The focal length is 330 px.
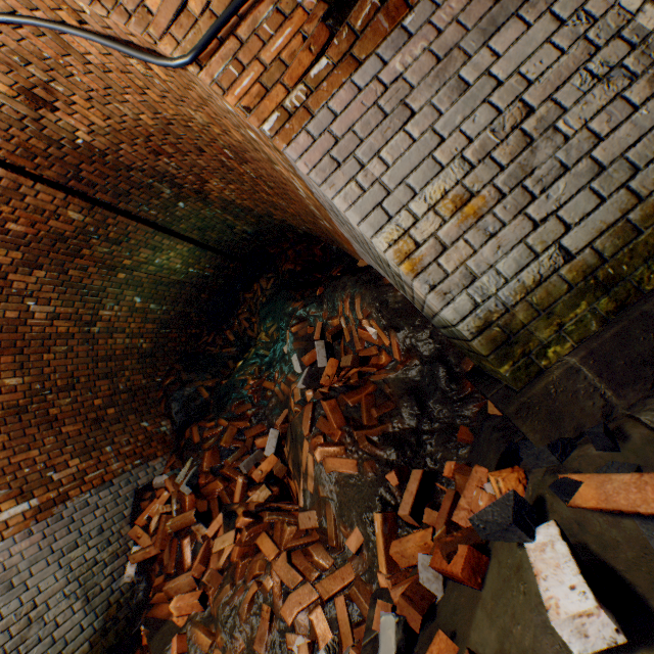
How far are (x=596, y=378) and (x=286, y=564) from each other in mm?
2204

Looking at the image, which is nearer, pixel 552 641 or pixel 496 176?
pixel 552 641

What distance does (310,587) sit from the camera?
223cm

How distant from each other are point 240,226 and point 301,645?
5486mm

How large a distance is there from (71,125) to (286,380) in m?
3.38

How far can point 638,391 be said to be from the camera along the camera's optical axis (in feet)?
3.86

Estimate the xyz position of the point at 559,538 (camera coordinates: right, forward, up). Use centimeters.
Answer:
(70, 98, -63)

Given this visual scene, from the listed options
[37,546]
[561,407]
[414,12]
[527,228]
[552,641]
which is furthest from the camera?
[37,546]

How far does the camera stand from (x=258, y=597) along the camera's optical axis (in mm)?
2311

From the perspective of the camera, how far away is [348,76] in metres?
1.57

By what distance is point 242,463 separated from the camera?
12.8 feet

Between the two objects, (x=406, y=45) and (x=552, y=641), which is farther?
(x=406, y=45)

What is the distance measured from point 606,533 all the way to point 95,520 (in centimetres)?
514

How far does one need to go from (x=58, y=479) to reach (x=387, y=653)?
14.7 feet

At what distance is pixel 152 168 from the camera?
3773mm

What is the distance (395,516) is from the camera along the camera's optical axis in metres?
2.09

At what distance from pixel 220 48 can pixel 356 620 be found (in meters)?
3.37

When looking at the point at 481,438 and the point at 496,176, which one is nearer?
the point at 496,176

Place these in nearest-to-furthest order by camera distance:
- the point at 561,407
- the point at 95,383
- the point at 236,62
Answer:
1. the point at 561,407
2. the point at 236,62
3. the point at 95,383

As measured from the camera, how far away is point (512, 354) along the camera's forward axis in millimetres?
1384

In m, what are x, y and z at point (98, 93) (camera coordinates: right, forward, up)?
(-1.84, 2.63, 1.88)

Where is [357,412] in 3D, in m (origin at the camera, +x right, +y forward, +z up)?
(0.26, 2.78, -0.73)

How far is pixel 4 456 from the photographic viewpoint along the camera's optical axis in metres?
3.73
